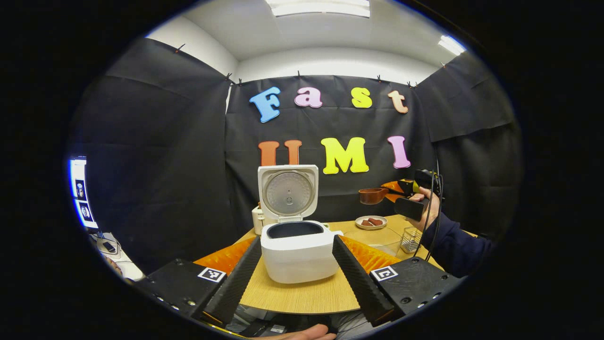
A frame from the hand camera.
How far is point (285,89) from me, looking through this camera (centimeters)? around 103.2 cm
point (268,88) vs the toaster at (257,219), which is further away point (268,88)
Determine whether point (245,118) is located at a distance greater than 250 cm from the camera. no
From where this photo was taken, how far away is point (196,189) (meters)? around 0.711 m
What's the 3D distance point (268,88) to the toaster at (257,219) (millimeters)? around 1098 mm
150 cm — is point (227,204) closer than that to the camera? yes
